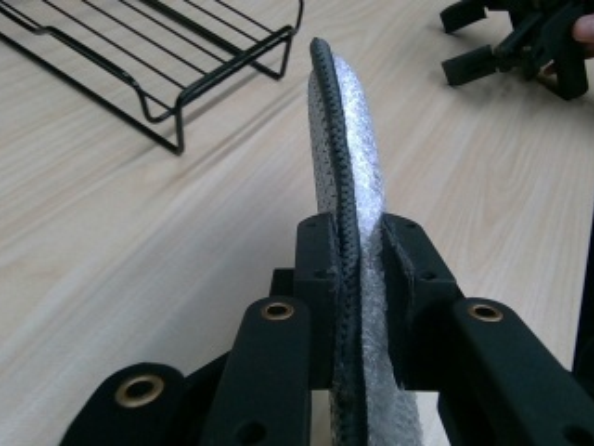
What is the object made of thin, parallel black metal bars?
A wire rack

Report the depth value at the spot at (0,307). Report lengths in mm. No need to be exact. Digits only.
177

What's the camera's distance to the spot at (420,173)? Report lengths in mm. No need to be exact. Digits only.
276

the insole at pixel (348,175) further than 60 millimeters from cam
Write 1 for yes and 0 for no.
1

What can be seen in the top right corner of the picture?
It is a black, jointed device that looks like another gripper.

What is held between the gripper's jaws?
A flat, insole-like grey and silver pad

